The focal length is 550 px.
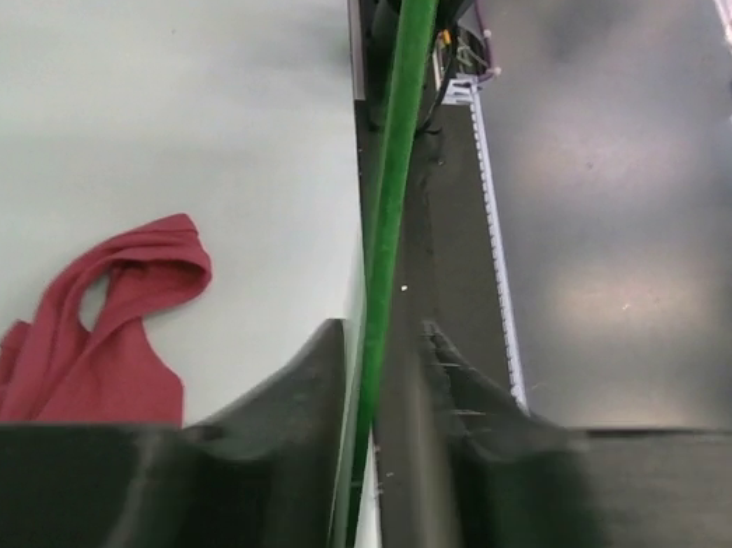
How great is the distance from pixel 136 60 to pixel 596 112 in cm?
46.1

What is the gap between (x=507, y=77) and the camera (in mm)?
566

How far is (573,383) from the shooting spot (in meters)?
0.461

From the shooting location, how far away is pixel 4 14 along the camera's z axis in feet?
1.509

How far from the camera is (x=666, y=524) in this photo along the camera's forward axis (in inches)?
1.23

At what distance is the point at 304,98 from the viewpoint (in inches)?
19.78

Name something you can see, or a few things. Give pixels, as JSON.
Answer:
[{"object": "green bar", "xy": [400, 111]}]

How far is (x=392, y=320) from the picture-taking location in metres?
0.447

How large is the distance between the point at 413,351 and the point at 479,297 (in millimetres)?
78

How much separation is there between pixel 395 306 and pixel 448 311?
46mm

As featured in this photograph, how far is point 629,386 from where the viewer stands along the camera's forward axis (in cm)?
47.2

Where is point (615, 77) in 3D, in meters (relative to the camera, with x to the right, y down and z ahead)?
(0.283, -0.224, 0.606)

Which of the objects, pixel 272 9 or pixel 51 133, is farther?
pixel 272 9

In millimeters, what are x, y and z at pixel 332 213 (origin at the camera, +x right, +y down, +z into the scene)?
(-29, -52, 468)

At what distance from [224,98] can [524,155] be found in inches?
11.35

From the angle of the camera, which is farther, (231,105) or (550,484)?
(231,105)

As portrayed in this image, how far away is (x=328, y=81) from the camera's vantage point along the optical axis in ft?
1.690

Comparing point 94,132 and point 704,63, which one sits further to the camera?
point 704,63
